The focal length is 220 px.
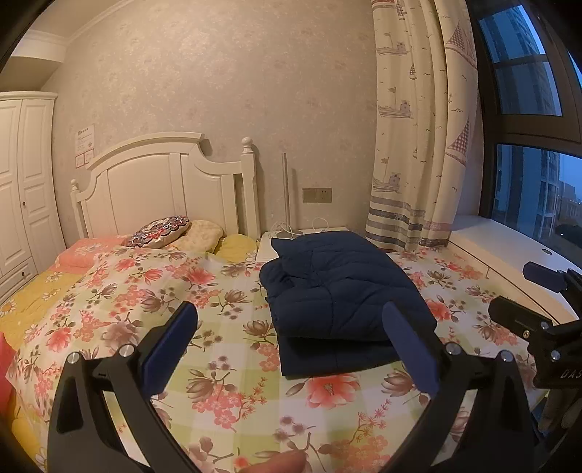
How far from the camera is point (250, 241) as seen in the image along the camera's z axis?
1201 mm

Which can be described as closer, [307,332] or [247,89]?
[307,332]

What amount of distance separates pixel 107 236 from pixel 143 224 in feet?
1.303

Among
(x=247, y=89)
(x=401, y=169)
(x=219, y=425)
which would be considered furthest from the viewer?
(x=247, y=89)

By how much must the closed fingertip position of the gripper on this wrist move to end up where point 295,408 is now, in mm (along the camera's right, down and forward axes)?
(8, 186, 103)

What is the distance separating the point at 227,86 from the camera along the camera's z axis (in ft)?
3.455

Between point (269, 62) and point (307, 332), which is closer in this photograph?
point (307, 332)

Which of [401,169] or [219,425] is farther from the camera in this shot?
[401,169]

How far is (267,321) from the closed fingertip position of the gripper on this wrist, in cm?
30.5

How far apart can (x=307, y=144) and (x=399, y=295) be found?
1.098 m

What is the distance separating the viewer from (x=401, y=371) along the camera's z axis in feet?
0.879

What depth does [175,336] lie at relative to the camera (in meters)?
0.083

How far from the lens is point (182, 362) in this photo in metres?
0.302

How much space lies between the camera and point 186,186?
1.203 m

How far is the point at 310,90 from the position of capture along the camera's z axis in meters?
1.085

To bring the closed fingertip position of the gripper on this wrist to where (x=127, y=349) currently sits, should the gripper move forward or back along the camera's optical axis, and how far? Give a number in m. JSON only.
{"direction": "back", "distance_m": 0.068}

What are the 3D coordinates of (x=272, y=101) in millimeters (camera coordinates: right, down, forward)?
(-97, -788, 1105)

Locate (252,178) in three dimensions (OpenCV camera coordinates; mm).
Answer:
(-207, -339, 1192)

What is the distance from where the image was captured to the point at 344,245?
43.2 cm

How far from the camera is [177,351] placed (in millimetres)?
82

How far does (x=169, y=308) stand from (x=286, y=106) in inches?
46.09

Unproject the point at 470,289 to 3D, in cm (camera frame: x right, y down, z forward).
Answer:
(45.8, 12.6, 42.2)

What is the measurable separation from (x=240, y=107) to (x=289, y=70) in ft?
1.185

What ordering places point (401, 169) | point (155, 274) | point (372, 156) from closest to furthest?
point (155, 274) → point (401, 169) → point (372, 156)

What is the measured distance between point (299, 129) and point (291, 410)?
4.151ft

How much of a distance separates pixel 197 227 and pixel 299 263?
0.922m

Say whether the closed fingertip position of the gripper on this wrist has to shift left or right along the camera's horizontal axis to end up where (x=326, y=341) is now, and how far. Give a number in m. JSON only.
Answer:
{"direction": "right", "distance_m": 0.053}
